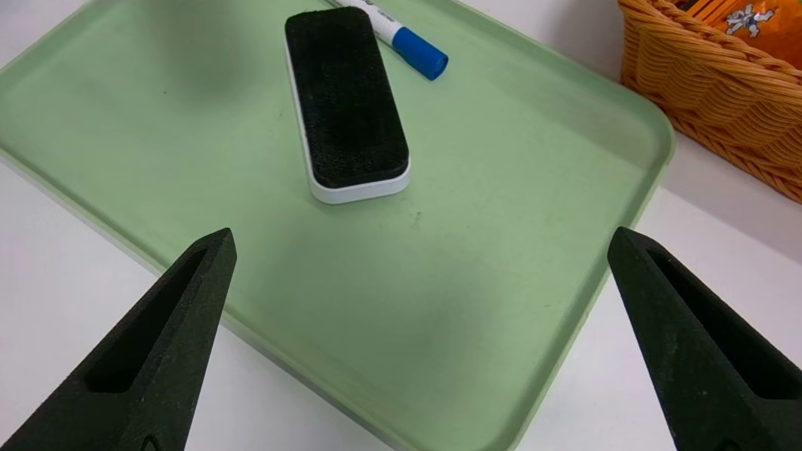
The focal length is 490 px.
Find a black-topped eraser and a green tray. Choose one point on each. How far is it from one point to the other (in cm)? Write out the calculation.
Black-topped eraser: at (346, 96), depth ≈ 28.3 cm
Green tray: at (495, 291), depth ≈ 27.7 cm
Difference across the image ≈ 14.1 cm
Depth difference = 28.3 − 27.7 = 0.6 cm
Total distance = √(difference across the image² + depth difference²) = √(14.1² + 0.6²) = 14.1 cm
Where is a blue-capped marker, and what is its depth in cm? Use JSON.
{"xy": [393, 31], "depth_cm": 32.6}
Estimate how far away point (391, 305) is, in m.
0.272
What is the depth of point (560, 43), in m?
0.348
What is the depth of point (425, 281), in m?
0.278
